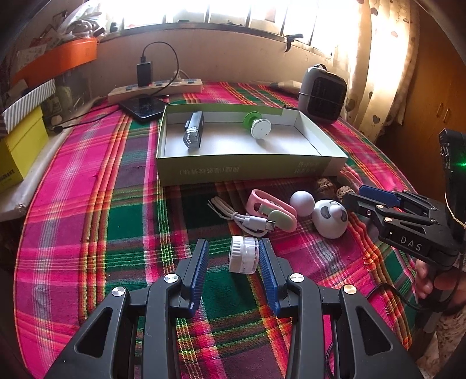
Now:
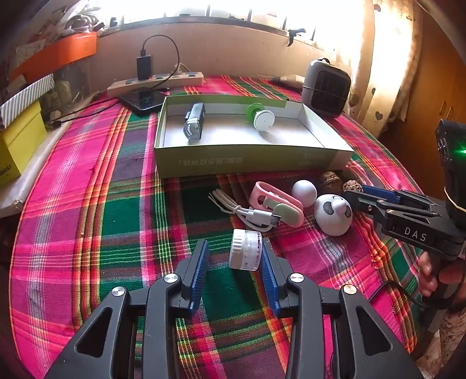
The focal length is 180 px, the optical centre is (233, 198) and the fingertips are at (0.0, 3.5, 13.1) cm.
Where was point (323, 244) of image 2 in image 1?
[316, 247]
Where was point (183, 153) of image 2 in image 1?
[182, 162]
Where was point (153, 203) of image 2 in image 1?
[155, 209]
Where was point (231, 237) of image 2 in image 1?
[230, 242]
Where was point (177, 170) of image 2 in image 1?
[177, 179]
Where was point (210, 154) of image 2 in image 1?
[208, 164]
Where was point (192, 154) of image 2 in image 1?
[191, 164]
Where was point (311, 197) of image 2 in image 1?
[308, 205]
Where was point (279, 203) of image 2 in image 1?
[274, 210]
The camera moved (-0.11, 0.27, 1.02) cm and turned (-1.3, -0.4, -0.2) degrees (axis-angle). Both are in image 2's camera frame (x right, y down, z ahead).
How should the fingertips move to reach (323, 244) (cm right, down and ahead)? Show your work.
Match in image 1: (316, 247)
Lens distortion: too large to triangulate
Estimated depth ≈ 14.3 cm
Right of the camera ≈ 8.1 cm
Down from the camera ≈ 4.1 cm
From the fingertips = (right, down, depth) − fingertips = (8.1, 4.1, 14.3) − (0.0, 3.5, 13.1) = (8.1, 0.6, 1.2) cm
Would the fingertips close on that exact spot? no
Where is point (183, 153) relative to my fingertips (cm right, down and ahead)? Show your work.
Match in image 1: (182, 162)
Lens distortion: small
With the camera's turn undone = (182, 162) rotated by (1.3, 0.4, 0.2) degrees = (183, 158)
Disparity in y = 158 − 153 = 5 px, too small to triangulate
Estimated depth ≈ 14.8 cm
Right of the camera ≈ -4.3 cm
Down from the camera ≈ -3.9 cm
From the fingertips = (right, down, depth) − fingertips = (-4.3, -3.9, 14.8) − (0.0, 3.5, 13.1) = (-4.3, -7.4, 1.7) cm
Would the fingertips close on that exact spot? no
